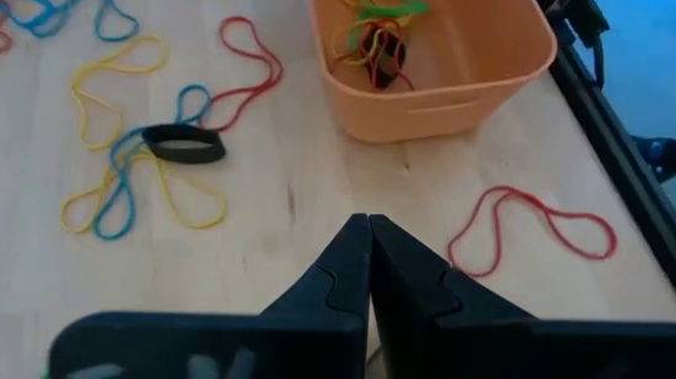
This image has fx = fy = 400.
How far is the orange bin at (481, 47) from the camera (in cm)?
29.5
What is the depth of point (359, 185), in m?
0.285
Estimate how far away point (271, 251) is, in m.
0.264
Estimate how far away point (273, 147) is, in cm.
29.9
